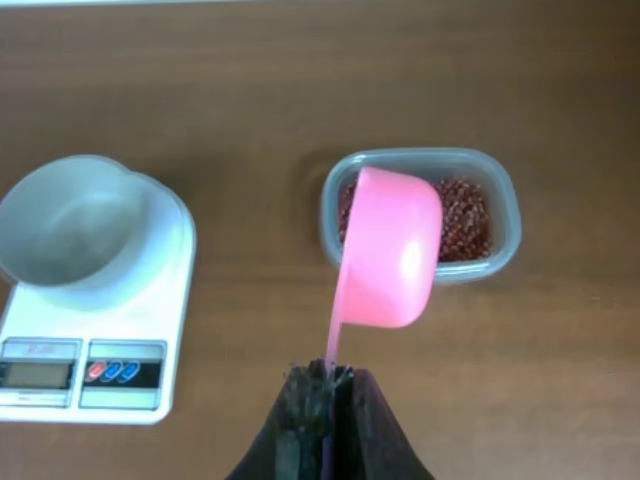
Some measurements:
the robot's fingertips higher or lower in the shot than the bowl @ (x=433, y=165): lower
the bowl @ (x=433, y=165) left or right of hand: right
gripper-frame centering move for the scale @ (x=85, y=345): left by 9 inches, then down by 7 inches
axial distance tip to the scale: 9 inches
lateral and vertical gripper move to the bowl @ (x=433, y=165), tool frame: right by 3 inches, then down by 2 inches
